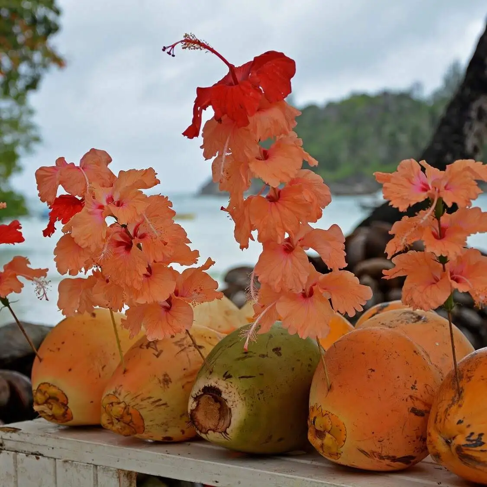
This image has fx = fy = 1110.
Would a 0.35 m slot accommodate the green coconut at <256, 393> widthwise?
Yes.
Would a 0.31 m slot accommodate the orange coconut at <372, 401> widthwise?
Yes.
Would a 0.07 m slot accommodate the yellow coconut at <156, 387> widthwise?
No.
